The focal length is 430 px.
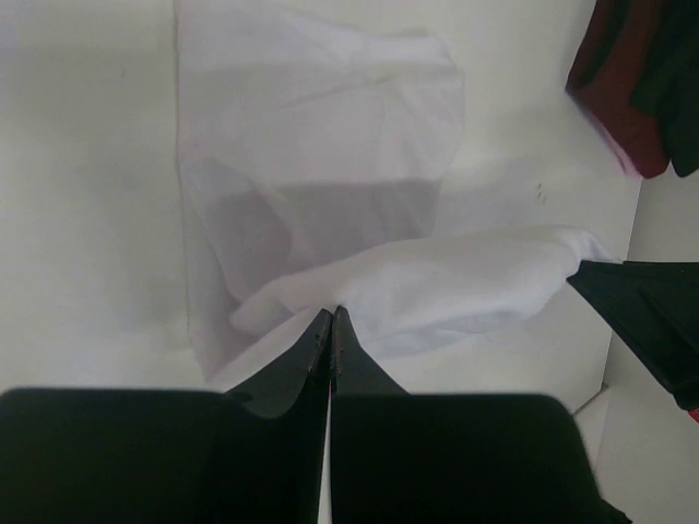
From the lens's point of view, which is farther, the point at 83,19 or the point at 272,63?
the point at 272,63

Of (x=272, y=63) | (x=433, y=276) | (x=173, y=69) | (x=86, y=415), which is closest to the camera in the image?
(x=86, y=415)

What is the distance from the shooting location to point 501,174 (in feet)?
1.385

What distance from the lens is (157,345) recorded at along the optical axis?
10.03 inches

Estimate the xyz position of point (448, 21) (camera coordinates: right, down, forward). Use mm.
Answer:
(77, -190, 331)

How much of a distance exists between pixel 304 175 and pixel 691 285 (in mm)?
228

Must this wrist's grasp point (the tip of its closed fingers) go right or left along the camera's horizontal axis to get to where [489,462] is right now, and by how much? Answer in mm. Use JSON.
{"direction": "right", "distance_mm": 16}

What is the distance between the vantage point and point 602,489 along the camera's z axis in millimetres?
860

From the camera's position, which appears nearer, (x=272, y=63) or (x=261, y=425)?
(x=261, y=425)

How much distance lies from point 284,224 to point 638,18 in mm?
418

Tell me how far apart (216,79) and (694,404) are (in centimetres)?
30.2

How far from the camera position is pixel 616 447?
2.666ft

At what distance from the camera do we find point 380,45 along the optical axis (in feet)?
0.976

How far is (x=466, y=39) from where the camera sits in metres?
0.347

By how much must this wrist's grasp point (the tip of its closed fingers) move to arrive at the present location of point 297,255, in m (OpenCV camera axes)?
(-0.030, -0.024, 0.150)

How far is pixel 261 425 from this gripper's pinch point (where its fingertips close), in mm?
106

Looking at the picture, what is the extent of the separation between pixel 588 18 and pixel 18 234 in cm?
53.6

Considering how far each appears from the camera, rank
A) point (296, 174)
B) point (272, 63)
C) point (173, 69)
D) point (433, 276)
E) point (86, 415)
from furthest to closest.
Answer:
point (296, 174), point (272, 63), point (173, 69), point (433, 276), point (86, 415)

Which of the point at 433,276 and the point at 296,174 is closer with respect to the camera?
the point at 433,276

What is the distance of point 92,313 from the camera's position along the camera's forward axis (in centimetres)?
22.8

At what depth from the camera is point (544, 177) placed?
1.549 ft

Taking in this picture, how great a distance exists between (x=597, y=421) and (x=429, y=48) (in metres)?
0.772

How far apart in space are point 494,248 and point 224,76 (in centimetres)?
17.4

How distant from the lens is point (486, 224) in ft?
1.401

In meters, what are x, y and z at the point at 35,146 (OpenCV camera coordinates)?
(-0.145, -0.055, 0.196)

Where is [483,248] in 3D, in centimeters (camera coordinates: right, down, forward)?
(6.4, -0.8, 20.4)

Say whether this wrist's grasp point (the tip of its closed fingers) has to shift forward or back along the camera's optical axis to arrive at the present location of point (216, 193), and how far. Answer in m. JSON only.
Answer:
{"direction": "forward", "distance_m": 0.104}
